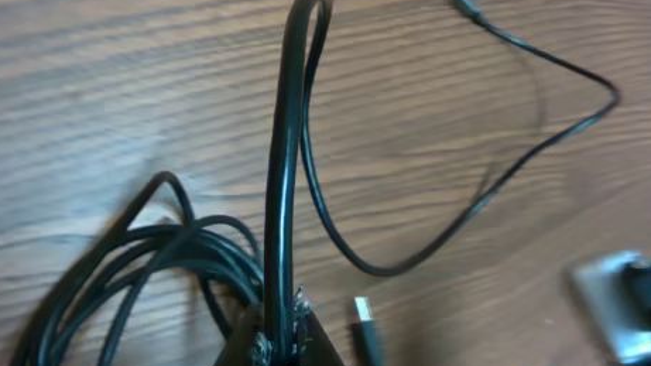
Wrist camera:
the spot at (240, 85) distance to camera	25.9 cm
true distance the spot at (504, 3) to the spot at (172, 269)	36.8 cm
estimated depth of the spot at (504, 3)	41.7 cm
the spot at (235, 211) to the spot at (228, 232) dist	1.2 cm
the spot at (228, 232) z-depth	23.5 cm
